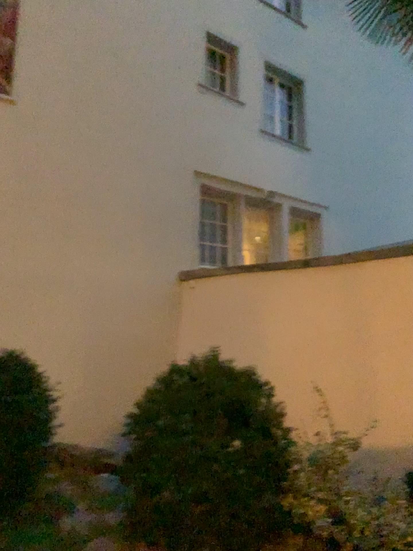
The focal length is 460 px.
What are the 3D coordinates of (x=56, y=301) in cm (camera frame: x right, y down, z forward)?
(-159, 34, 489)

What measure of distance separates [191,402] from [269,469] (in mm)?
517

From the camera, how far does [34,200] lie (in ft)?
15.9

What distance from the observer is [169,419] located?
247cm

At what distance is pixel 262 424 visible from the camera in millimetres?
2404

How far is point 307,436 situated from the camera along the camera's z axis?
4.46 m

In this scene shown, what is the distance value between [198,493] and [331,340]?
267cm

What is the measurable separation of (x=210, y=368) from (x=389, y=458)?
7.51 ft

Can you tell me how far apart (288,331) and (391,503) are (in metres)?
2.70

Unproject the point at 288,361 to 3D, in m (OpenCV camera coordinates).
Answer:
(0.86, 0.96, 4.79)

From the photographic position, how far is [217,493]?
2211 mm

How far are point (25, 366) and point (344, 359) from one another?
294 centimetres

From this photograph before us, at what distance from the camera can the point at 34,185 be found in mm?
4852

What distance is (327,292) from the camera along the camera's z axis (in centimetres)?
467

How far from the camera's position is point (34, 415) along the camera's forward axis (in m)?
2.69

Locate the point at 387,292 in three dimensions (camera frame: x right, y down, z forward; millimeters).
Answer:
(1685, 215, 4281)

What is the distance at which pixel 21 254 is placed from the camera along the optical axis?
4.70m
